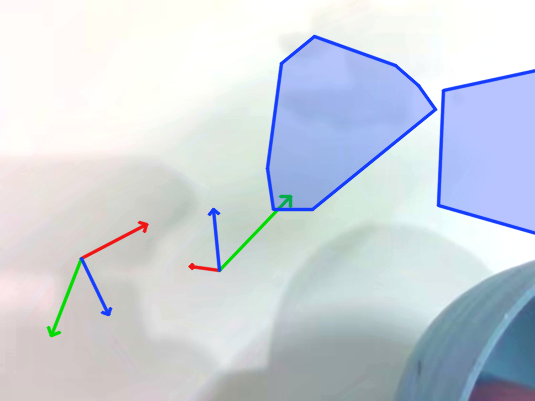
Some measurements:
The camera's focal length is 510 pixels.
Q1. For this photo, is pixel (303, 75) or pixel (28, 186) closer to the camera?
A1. pixel (28, 186)

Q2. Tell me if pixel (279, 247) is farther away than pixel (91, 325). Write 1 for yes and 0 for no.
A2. 1

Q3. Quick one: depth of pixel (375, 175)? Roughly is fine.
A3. 0.27 metres

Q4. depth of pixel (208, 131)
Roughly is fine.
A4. 0.25 metres

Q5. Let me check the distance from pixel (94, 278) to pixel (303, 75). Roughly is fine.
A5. 0.15 metres

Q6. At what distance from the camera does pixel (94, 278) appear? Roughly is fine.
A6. 0.22 metres

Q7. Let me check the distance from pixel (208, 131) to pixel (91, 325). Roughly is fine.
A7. 0.11 metres

